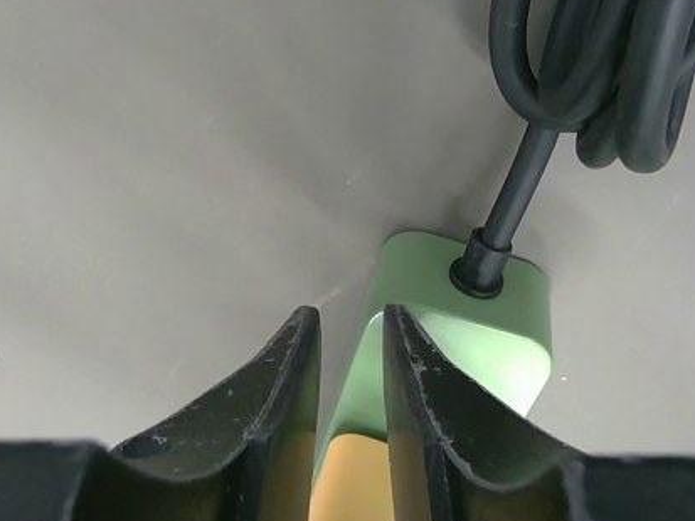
Of the two, pixel (391, 49) and pixel (14, 115), which one is farther back?
pixel (14, 115)
I need the actual distance from pixel (29, 130) to pixel (616, 212), not the on-screen one. (in m)
0.149
What's the spatial distance between pixel (204, 358) and pixel (14, 115), in m?
0.090
Tell me how far it is between pixel (111, 222) and pixel (327, 380). (in m)
0.079
i need the depth for pixel (204, 358)
(in m)
0.211
